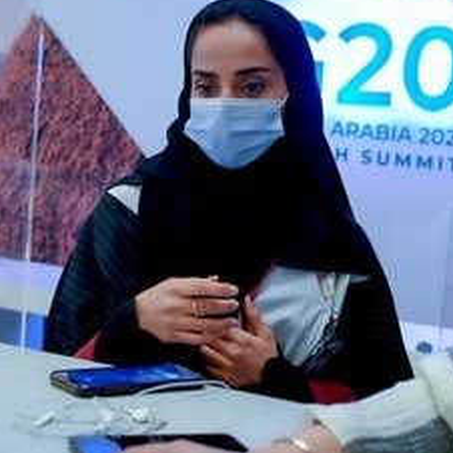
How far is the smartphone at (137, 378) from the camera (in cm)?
124.7
